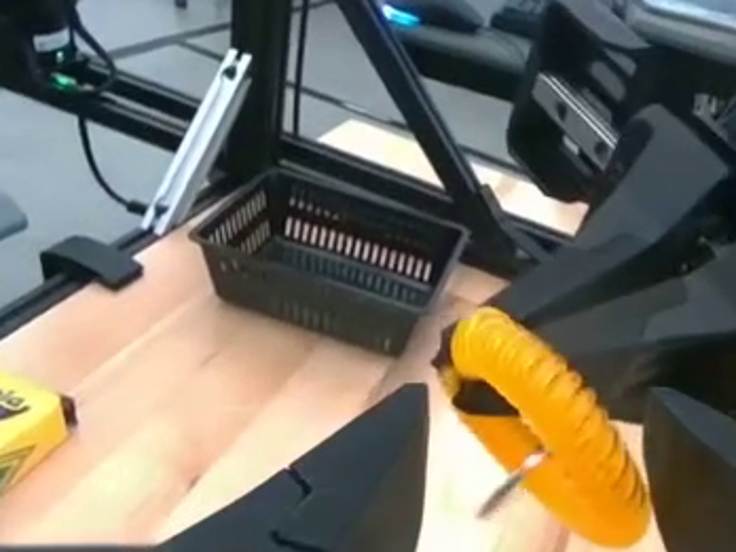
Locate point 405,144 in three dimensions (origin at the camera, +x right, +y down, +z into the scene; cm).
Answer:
(4.1, -13.6, 72.0)

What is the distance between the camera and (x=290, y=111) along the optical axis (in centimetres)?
65.0

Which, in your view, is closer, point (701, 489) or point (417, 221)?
point (701, 489)

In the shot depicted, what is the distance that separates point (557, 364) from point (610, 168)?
72mm

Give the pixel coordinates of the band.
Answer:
(542, 428)

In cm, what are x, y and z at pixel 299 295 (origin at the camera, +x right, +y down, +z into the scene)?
(-4.0, 1.2, 43.9)

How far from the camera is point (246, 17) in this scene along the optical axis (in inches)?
21.14

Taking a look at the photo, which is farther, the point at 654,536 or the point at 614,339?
the point at 654,536

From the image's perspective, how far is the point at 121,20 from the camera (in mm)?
2817

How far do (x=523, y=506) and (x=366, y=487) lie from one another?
1.061 feet

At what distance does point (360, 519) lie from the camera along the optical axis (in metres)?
0.066

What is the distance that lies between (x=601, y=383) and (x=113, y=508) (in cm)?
27.9

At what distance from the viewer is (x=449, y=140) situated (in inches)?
20.43

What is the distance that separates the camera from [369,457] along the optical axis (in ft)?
0.257

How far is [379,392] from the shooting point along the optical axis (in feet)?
1.394

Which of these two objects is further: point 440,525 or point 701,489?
point 440,525

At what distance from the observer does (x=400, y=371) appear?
1.447 feet

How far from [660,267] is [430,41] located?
0.758 m
